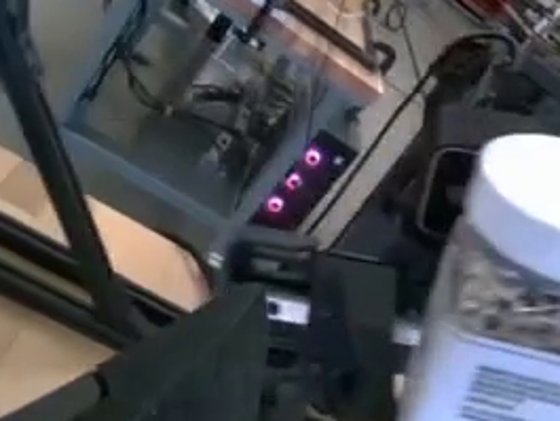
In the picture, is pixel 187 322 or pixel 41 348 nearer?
pixel 187 322

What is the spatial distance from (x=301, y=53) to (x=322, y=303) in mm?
1595

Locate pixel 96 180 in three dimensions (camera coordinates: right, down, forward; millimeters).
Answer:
(-524, -87, 2116)

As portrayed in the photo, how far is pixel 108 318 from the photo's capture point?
0.650 metres

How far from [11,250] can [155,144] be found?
164.0 cm

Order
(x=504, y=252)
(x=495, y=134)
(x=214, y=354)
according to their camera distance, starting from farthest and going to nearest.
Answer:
(x=495, y=134) > (x=504, y=252) > (x=214, y=354)

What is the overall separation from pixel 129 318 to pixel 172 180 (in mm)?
1543

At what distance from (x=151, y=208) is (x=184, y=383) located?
2095 millimetres

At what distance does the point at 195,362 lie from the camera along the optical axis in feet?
0.263

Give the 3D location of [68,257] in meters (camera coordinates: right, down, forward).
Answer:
(-0.196, 0.044, 0.693)

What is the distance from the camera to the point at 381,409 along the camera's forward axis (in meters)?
0.211

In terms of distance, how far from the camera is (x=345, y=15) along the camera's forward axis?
208.0cm

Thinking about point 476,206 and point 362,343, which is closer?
point 476,206

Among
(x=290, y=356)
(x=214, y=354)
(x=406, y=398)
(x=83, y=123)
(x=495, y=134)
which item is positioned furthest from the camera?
(x=83, y=123)

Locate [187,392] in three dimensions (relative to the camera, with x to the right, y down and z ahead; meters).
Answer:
(-0.010, 0.020, 0.077)

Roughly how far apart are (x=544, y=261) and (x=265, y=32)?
1681mm

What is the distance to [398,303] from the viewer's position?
242 mm

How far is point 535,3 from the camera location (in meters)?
4.429

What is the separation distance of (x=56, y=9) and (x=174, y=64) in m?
0.554

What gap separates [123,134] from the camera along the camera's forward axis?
223.0 cm

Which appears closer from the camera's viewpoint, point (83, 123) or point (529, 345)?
point (529, 345)

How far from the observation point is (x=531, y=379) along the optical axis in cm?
15.0

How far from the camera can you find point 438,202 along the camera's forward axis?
265 mm
